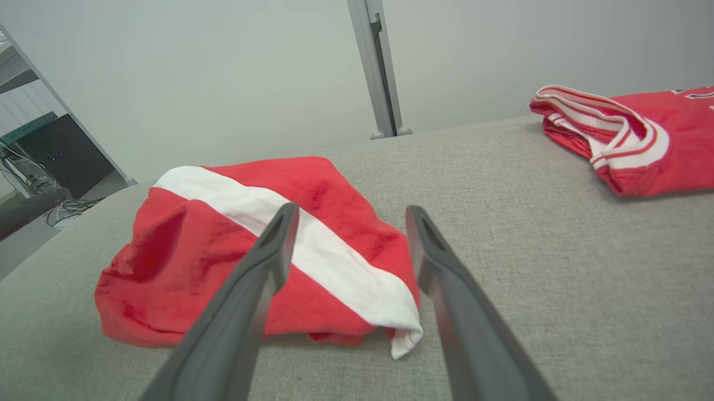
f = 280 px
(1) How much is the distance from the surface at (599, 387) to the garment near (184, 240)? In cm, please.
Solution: 26.6 centimetres
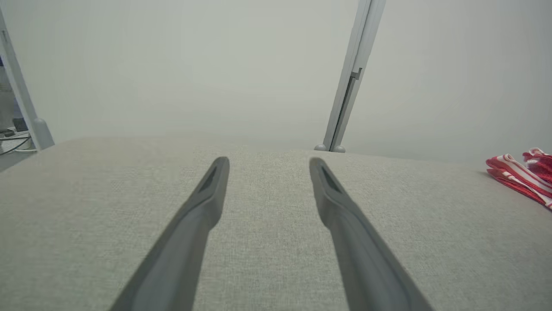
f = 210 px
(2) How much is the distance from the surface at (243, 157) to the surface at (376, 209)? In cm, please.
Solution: 22.7 centimetres
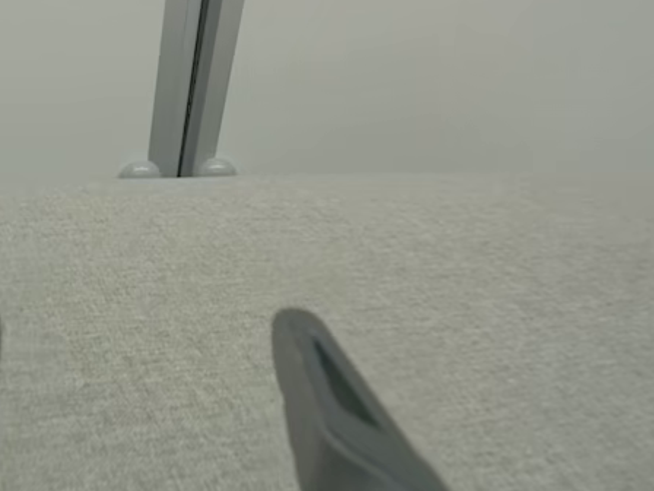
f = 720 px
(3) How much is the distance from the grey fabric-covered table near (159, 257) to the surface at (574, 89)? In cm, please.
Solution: 63.7 centimetres
